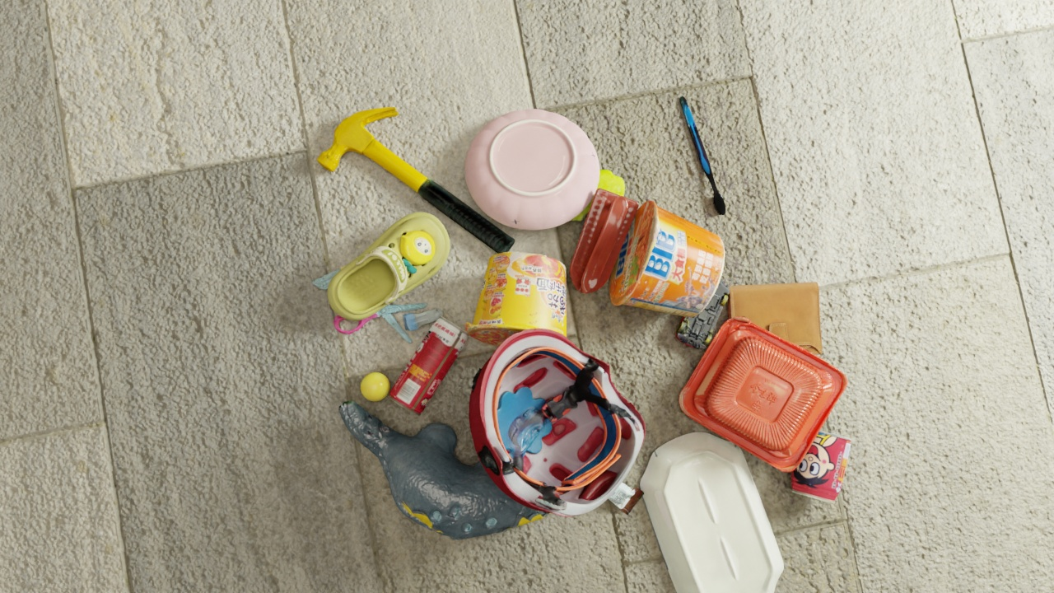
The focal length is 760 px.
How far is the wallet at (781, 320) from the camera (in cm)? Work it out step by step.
Edges: (729, 317), (819, 317)
Physical size across the view ~ 13.0 cm
Size in pixels = 819 - 729 = 90 px
Distance from the camera = focal length * physical size / size in pixels = 760 * 13.0 / 90 = 109.8 cm
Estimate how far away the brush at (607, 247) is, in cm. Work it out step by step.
Edges: (618, 195), (582, 293)
Physical size across the view ~ 14.5 cm
Size in pixels = sqrt((618 - 582)**2 + (293 - 195)**2) = 104 px
Distance from the camera = focal length * physical size / size in pixels = 760 * 14.5 / 104 = 106.0 cm
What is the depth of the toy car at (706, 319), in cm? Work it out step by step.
Edges: (722, 283), (691, 346)
Physical size across the view ~ 10.2 cm
Size in pixels = sqrt((722 - 691)**2 + (346 - 283)**2) = 70 px
Distance from the camera = focal length * physical size / size in pixels = 760 * 10.2 / 70 = 110.7 cm
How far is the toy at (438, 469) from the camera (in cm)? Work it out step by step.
Edges: (348, 401), (492, 533)
Physical size across the view ~ 26.3 cm
Size in pixels = sqrt((492 - 348)**2 + (533 - 401)**2) = 195 px
Distance from the camera = focal length * physical size / size in pixels = 760 * 26.3 / 195 = 102.5 cm
